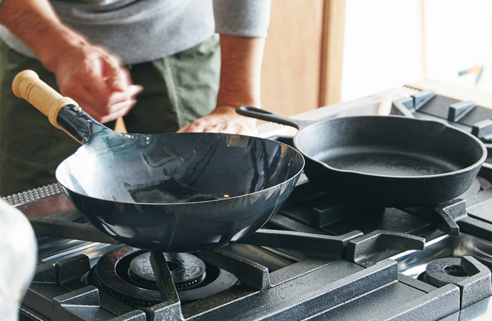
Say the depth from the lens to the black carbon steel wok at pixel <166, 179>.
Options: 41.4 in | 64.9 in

41.4 in

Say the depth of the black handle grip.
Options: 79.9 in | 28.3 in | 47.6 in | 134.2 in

47.6 in

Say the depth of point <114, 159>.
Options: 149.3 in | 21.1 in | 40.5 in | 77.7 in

40.5 in

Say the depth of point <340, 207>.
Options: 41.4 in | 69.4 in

41.4 in

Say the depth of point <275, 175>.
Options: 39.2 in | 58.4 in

39.2 in

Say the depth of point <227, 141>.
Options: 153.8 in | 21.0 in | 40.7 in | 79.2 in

40.7 in

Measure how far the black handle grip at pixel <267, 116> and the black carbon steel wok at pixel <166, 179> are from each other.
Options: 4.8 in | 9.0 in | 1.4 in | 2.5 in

9.0 in

